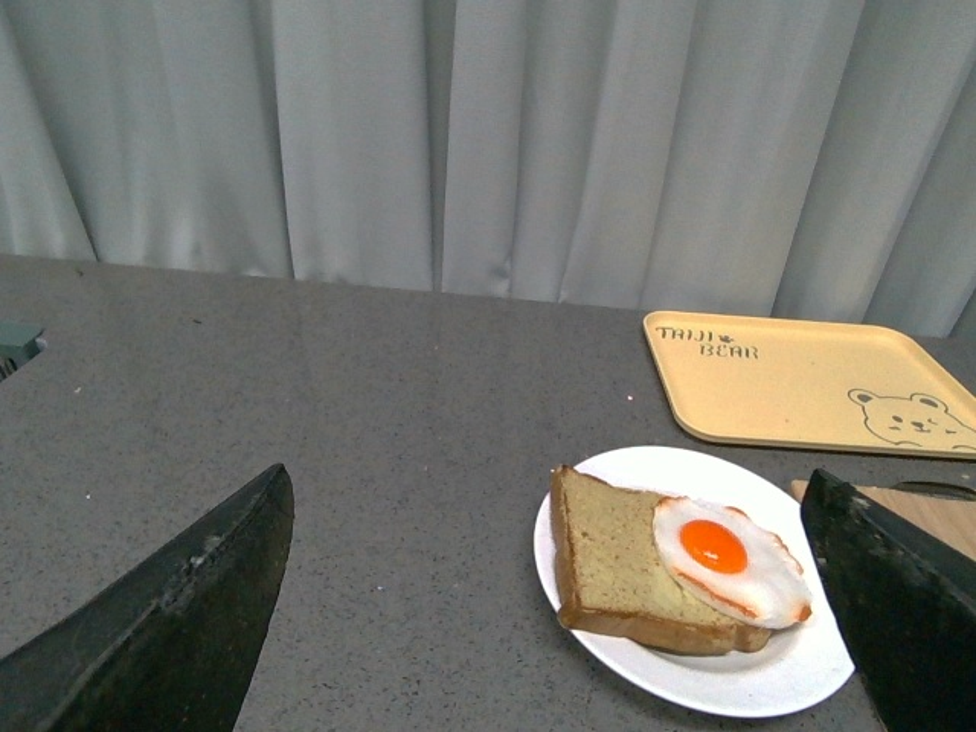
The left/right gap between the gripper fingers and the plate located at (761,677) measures 5.6 in right.
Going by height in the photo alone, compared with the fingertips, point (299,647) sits lower.
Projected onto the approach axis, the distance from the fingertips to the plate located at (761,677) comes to 4.9 in.
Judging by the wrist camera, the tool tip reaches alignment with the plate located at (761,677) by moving down.
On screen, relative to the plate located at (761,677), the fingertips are higher.
